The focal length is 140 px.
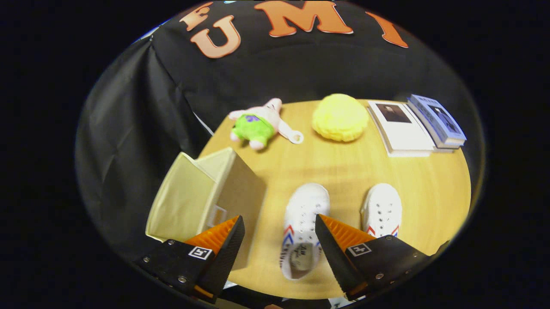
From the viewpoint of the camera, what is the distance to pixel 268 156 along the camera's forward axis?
1.475ft

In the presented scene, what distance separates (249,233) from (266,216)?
0.229 feet

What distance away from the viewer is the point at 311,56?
0.45 metres

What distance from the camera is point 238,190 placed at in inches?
9.31

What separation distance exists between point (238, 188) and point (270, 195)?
0.13 metres

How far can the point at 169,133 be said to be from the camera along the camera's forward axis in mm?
731

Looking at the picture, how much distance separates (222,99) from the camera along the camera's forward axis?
78.3 cm

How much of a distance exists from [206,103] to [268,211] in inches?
36.05

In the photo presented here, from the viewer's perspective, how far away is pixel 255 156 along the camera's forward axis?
472 millimetres

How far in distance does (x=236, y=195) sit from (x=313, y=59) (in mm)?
675

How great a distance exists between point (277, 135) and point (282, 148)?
0.07 metres

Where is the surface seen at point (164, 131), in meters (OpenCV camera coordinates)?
(-0.763, -0.217, 0.699)

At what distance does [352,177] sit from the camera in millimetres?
296

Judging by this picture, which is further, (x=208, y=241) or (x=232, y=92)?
(x=232, y=92)

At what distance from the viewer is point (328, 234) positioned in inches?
4.11

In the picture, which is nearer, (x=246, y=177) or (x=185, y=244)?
(x=185, y=244)

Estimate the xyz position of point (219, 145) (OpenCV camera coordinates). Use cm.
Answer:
(-27.4, -7.9, 60.9)

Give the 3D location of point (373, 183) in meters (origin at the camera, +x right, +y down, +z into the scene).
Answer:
(0.214, 0.061, 0.263)

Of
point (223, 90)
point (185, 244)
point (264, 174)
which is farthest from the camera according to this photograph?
point (223, 90)

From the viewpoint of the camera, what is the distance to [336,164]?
338 millimetres

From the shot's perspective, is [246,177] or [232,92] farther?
[232,92]

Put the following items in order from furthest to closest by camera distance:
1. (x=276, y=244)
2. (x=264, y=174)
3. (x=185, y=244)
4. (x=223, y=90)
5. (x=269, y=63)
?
(x=223, y=90)
(x=269, y=63)
(x=264, y=174)
(x=276, y=244)
(x=185, y=244)

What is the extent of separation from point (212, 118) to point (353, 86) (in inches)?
37.32
